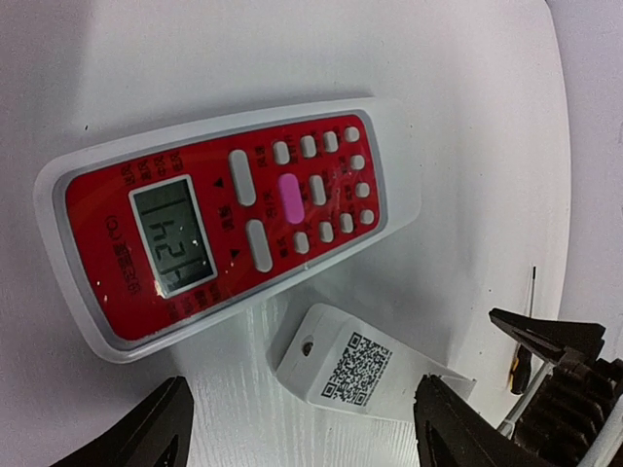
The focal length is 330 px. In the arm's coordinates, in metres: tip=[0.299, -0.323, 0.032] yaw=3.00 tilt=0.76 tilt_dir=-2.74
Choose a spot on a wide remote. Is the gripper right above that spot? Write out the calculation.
Wide remote: at (224, 224)
Spot straight below the gripper: (258, 369)
Gap right in the picture ≈ -0.019 m
Gap up in the picture ≈ 0.054 m
Picture right, in the arm's axes = (cos(yaw), sin(yaw)) = (cos(3.00), sin(3.00)) = (-0.990, 0.141)
Picture up, in the arm's axes = (-sin(yaw), cos(yaw)) = (-0.141, -0.990)
Move = gap right × picture right + gap up × picture up = -0.019 × (-0.990, 0.141) + 0.054 × (-0.141, -0.990) = (0.011, -0.056) m
New position = tip + move = (0.299, -0.323) + (0.011, -0.056) = (0.310, -0.379) m
Distance to move = √(0.011² + (-0.056)²) = 0.057 m
Lined up (within 0.02 m)? 0.057 ≥ 0.02, so no
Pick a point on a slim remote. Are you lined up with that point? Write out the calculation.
Slim remote: at (350, 365)
Spot straight below the gripper: (258, 369)
Gap right in the picture ≈ 0.024 m
Gap up in the picture ≈ 0.002 m
Picture right, in the arm's axes = (cos(yaw), sin(yaw)) = (cos(3.00), sin(3.00)) = (-0.990, 0.141)
Picture up, in the arm's axes = (-sin(yaw), cos(yaw)) = (-0.141, -0.990)
Move = gap right × picture right + gap up × picture up = 0.024 × (-0.990, 0.141) + 0.002 × (-0.141, -0.990) = (-0.024, 0.001) m
New position = tip + move = (0.299, -0.323) + (-0.024, 0.001) = (0.275, -0.322) m
Distance to move = √((-0.024)² + 0.001²) = 0.024 m
Lined up (within 0.02 m)? 0.024 ≥ 0.02, so no
